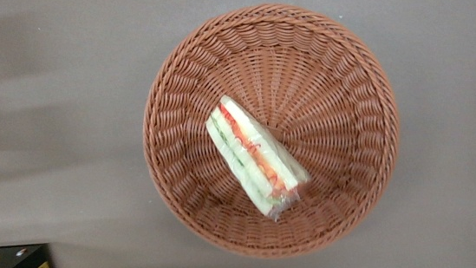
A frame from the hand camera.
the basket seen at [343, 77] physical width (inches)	11.4
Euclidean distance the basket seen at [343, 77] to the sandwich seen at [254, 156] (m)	0.148
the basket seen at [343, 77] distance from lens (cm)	39.3
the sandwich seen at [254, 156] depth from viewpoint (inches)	13.7
